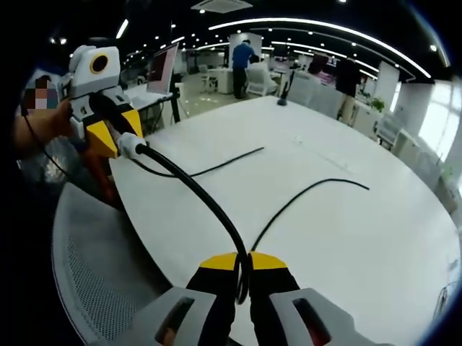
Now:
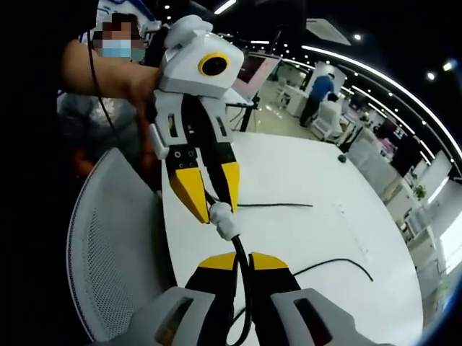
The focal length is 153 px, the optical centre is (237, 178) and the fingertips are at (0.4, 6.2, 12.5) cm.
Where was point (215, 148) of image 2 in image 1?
[116, 109]
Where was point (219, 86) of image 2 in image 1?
[110, 76]
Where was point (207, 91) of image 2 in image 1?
[103, 83]
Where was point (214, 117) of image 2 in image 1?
[114, 96]
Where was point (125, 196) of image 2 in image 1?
[91, 216]
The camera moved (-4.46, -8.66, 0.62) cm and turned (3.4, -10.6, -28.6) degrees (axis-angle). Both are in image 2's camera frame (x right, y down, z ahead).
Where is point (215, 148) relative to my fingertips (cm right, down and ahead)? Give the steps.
Match in image 1: (116, 109)
Lens distortion: too large to triangulate
Depth by eye: about 14.9 cm
Right of the camera = (x - centre x) * depth / focal length = (215 - 237) * 14.9 / 153 = -2.1 cm
Down from the camera = (y - centre y) * depth / focal length = (148 - 178) * 14.9 / 153 = -2.9 cm
From the fingertips = (right, down, depth) - fingertips = (-2.1, -2.9, 14.9) - (0.4, 6.2, 12.5) = (-2.5, -9.1, 2.4) cm
Would the fingertips close on that exact spot? no
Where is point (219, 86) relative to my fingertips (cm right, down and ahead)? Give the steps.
Match in image 1: (110, 76)
Lens distortion: too large to triangulate
Depth by eye: about 14.0 cm
Right of the camera: about -2.0 cm
Down from the camera: about -9.8 cm
From the fingertips = (right, down, depth) - fingertips = (-2.0, -9.8, 14.0) - (0.4, 6.2, 12.5) = (-2.4, -16.0, 1.5) cm
Would the fingertips close on that exact spot? no
